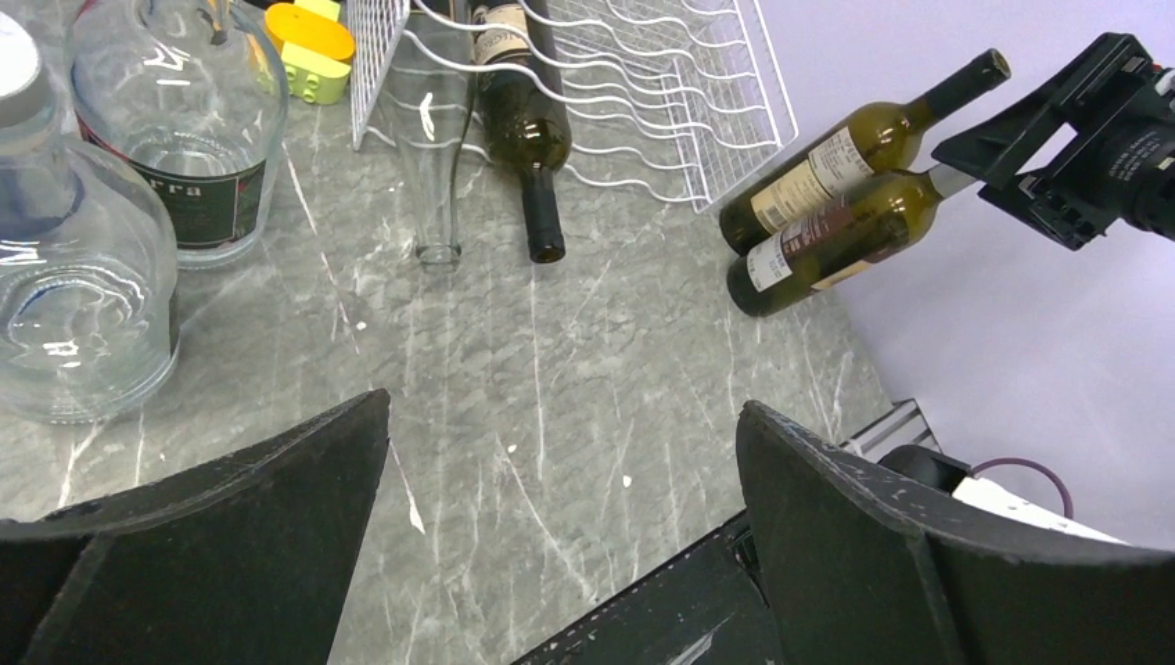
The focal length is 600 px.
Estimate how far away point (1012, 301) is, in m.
0.663
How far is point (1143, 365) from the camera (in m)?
0.589
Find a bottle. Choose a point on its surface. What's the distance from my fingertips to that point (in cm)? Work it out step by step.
Where the fingertips would meet: pixel (561, 406), depth ≈ 14.9 cm
Bottle: pixel (870, 144), depth ≈ 54.1 cm
Ahead = object depth - fingertip depth = 54.1 - 14.9 = 39.2 cm
Right of the fingertips ≈ 26.6 cm
Down from the fingertips ≈ -19.2 cm
Total distance = √(ahead² + right² + down²) = √(39.2² + 26.6² + (-19.2)²) = 51.1 cm
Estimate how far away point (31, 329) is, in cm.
22.2
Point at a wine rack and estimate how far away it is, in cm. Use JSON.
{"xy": [675, 96], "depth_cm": 72.6}
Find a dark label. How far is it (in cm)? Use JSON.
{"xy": [214, 204], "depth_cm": 32.0}
